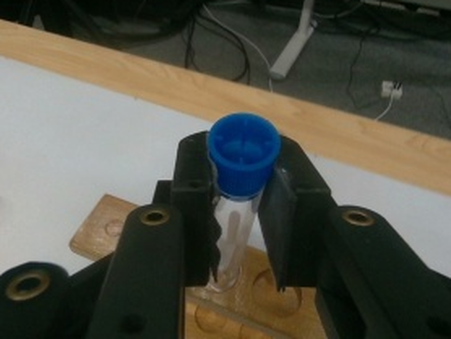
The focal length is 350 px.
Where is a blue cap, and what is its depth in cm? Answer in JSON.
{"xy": [242, 135], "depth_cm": 9.0}
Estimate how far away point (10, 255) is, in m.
0.267
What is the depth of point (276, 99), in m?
0.419
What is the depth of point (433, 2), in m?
1.346
